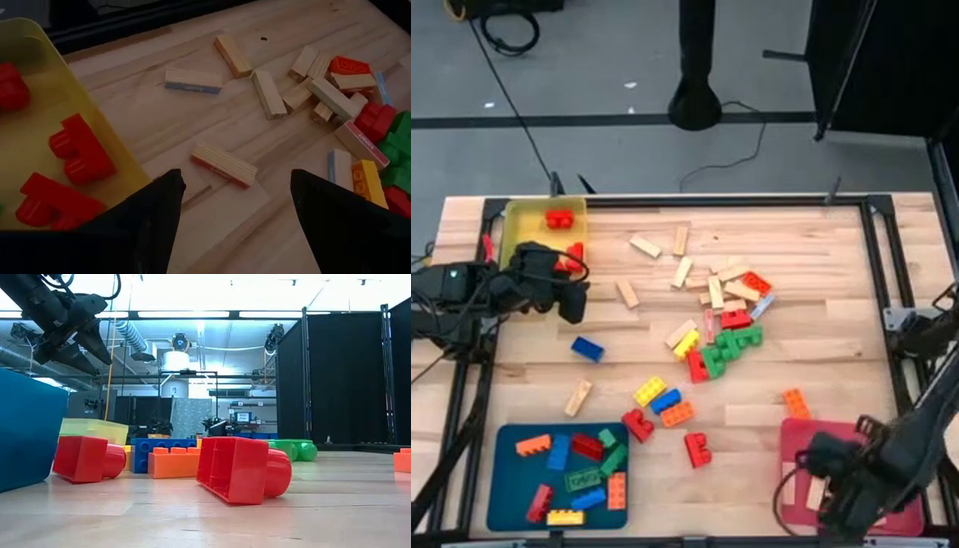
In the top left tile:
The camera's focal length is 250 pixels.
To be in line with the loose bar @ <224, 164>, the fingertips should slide 0.2 cm to the left.
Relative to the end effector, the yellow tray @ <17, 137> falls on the left.
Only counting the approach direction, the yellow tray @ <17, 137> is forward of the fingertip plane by 13.8 cm.
